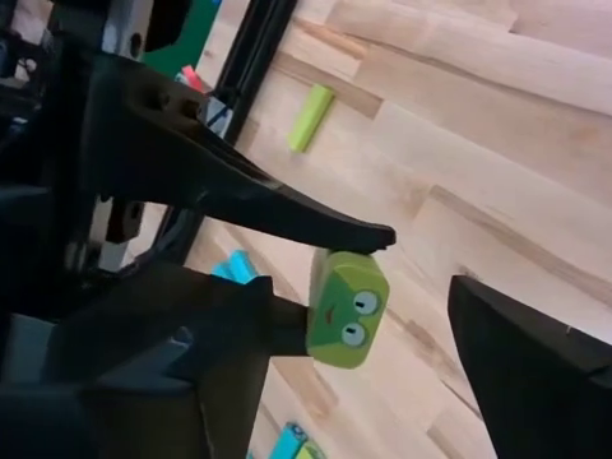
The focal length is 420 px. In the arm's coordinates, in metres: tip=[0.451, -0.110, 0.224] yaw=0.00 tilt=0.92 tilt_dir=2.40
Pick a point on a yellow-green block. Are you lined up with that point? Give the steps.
Yellow-green block: pixel (321, 96)
Spot straight below the gripper: (371, 297)
Offset right in the image ≈ -0.229 m
Offset up in the image ≈ 0.230 m
Image right, in the arm's axes = (cos(yaw), sin(yaw)) = (cos(0.00), sin(0.00)) = (1.000, 0.000)
Image up, in the arm's axes = (-sin(yaw), cos(yaw)) = (0.000, 1.000)
Move = offset right × image right + offset up × image up = -0.229 × (1.000, 0.000) + 0.230 × (0.000, 1.000) = (-0.229, 0.230) m
New position = tip + move = (0.451, -0.110) + (-0.229, 0.230) = (0.222, 0.120) m
Length of the move = √((-0.229)² + 0.230²) = 0.325 m
Lined up (within 0.02 m)? 0.325 ≥ 0.02, so no
